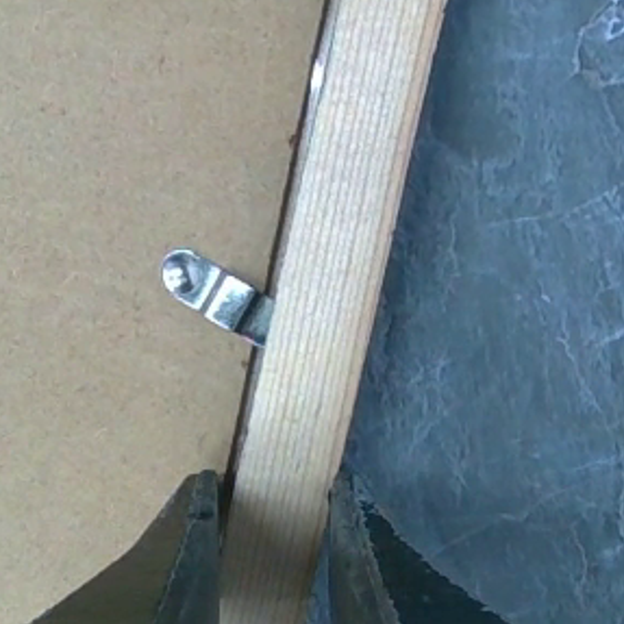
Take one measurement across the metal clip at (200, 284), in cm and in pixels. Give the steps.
True span: about 2.0 cm
Edge pixels: (164, 261), (269, 327)
Apparent span = sqrt((269 - 164)^2 + (327 - 261)^2) = 124 px
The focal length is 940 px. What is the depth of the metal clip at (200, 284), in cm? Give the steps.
Distance = focal length * true span / apparent span = 940 * 2.0 / 124 = 15.2 cm
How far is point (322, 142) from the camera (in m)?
0.139
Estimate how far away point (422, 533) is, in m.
0.162
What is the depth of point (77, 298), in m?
0.153
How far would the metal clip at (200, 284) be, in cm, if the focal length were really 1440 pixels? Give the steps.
Distance = focal length * true span / apparent span = 1440 * 2.0 / 124 = 23.2 cm
